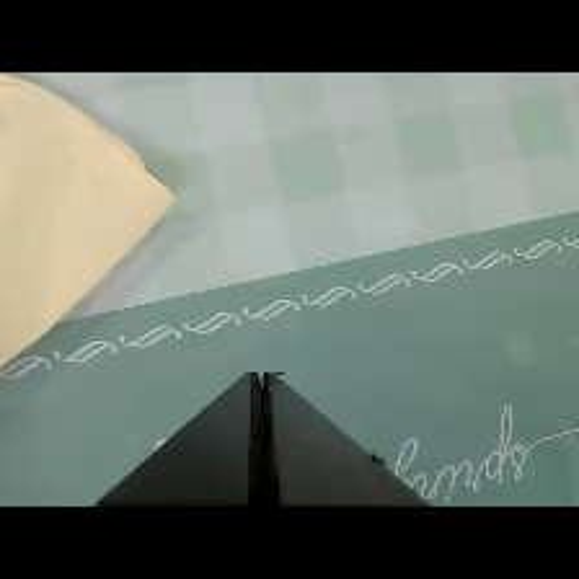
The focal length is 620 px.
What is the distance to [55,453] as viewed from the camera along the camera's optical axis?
0.318m

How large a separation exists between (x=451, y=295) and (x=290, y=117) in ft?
0.462

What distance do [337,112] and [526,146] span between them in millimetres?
124

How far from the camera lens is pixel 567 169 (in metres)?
0.393

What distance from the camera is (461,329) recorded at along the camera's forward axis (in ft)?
1.211

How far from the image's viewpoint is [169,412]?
1.086 ft

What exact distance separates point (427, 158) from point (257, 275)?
12.7 cm

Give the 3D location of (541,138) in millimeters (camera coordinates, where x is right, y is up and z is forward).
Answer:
(171, 102, 391)

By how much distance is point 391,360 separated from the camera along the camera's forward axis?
14.12 inches

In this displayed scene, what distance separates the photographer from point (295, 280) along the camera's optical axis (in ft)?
1.153

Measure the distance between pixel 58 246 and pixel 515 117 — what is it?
0.285 metres

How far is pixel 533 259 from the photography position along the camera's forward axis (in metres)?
0.383

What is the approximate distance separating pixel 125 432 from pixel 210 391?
4.9 centimetres

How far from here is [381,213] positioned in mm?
365

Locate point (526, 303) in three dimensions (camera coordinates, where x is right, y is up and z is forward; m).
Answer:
(0.156, -0.003, 0.379)

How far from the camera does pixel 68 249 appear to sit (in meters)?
0.325

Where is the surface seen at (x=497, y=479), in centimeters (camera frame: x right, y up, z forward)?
(13.4, -10.6, 36.6)

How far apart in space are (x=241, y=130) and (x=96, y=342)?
14.2 centimetres
